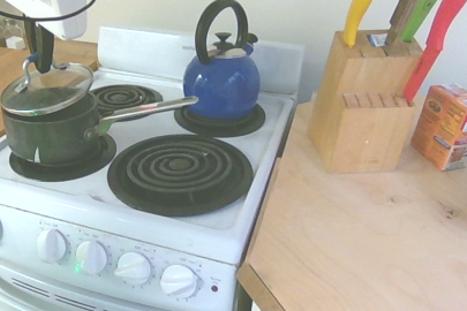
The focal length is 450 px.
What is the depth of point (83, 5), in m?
0.594
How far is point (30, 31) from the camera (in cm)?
67.9
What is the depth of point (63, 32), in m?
0.597
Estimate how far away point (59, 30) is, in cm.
60.4
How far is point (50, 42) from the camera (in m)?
0.684
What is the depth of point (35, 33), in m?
0.672
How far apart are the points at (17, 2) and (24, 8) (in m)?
0.018
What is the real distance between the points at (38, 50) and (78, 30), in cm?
11.1
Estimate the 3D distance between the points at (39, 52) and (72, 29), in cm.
11.2
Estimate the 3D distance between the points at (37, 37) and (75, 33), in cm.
9.8
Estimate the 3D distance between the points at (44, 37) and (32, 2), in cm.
5.7
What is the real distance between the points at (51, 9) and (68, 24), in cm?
3.4
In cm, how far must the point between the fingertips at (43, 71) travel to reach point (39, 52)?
4.7
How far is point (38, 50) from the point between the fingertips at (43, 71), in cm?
4.9
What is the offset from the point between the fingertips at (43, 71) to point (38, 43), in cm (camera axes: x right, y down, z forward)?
0.8, -3.3, -5.1
